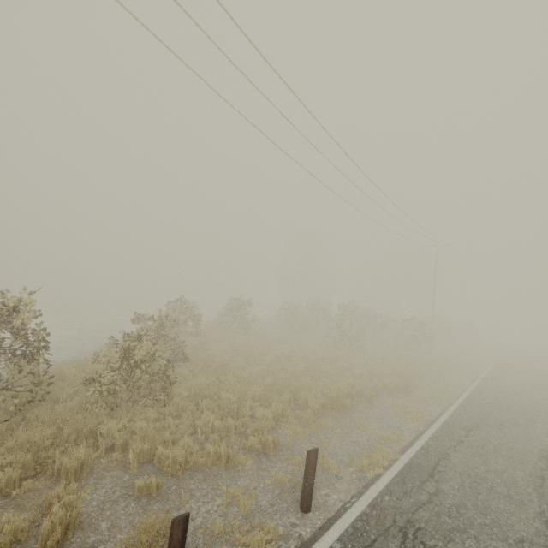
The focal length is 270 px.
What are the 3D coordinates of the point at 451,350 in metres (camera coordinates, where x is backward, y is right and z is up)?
(-26.30, 17.05, -7.35)

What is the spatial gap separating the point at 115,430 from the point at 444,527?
646cm

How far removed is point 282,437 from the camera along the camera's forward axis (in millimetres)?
6926

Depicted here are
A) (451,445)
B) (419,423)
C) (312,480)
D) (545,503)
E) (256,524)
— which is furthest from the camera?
(419,423)

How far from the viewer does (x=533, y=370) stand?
21.8 metres

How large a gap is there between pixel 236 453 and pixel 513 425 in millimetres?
9541

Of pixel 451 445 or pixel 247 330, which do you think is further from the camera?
pixel 247 330

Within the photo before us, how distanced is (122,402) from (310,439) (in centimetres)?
496

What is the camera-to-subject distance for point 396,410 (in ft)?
31.1

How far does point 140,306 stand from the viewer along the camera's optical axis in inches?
1331

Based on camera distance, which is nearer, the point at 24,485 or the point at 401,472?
the point at 24,485

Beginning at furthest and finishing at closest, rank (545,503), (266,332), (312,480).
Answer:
(266,332), (545,503), (312,480)

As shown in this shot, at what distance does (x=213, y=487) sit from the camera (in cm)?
489

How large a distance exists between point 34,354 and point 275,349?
11338 mm

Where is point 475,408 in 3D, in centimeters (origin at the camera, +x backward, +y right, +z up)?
(-1062, 781, -523)

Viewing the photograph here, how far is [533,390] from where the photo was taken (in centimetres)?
1470

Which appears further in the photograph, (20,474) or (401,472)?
(401,472)

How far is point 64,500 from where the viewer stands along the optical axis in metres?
3.99

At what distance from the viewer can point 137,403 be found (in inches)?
304

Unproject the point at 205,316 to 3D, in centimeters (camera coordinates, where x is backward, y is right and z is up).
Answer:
(-3131, -778, -484)

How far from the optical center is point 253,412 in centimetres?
793
